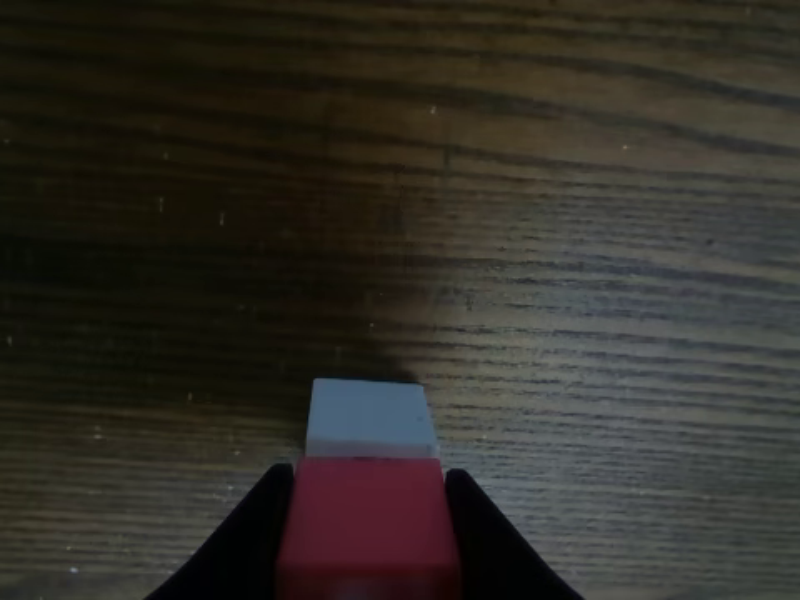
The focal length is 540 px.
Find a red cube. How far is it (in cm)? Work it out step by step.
Location: (367, 544)
Edges: (285, 529), (452, 529)
Apparent span = 452 - 285 = 167 px
Actual span ~ 2.5 cm
Distance from the camera = focal length * actual span / apparent span = 540 * 2.5 / 167 = 8.1 cm
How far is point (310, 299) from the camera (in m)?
0.121
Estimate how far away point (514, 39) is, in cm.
10.8
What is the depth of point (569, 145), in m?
0.114
